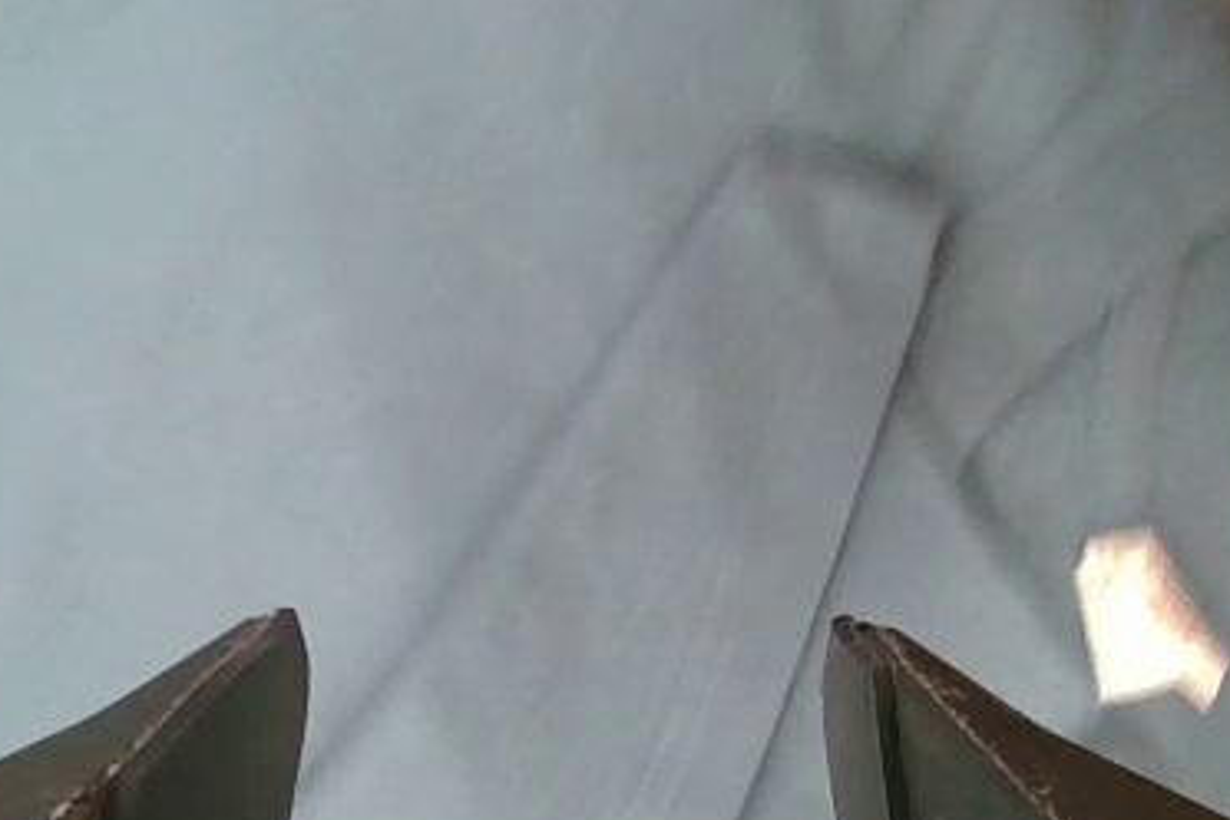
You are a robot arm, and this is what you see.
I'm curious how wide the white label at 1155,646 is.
2.1 centimetres.
